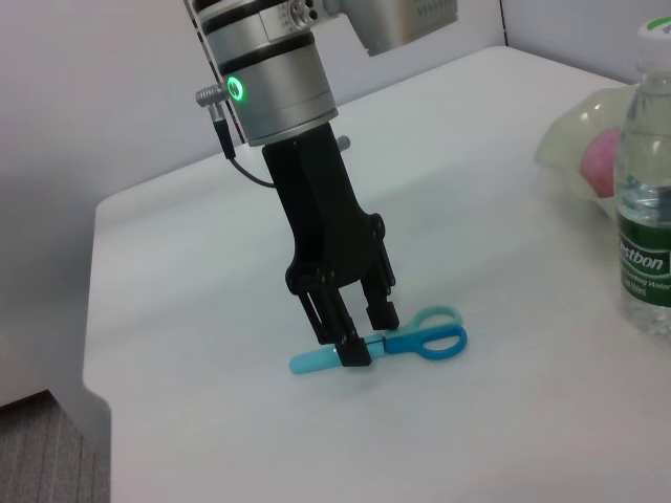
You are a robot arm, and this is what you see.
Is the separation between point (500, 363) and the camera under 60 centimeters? yes
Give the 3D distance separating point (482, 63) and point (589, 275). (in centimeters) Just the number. 49.1
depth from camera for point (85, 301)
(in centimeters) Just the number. 87.4
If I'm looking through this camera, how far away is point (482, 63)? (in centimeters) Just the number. 85.2
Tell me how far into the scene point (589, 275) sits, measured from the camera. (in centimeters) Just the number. 44.1
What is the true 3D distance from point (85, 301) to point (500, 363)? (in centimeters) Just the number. 65.6
